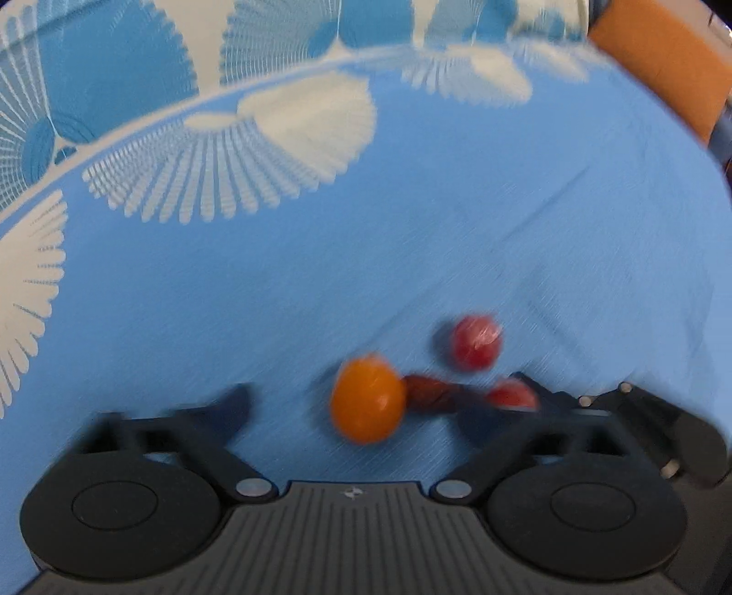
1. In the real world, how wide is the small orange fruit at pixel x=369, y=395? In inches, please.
1.3 inches
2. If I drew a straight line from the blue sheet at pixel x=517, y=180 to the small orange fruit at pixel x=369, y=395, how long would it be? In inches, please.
8.9 inches
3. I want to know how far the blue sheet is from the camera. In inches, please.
10.0 inches
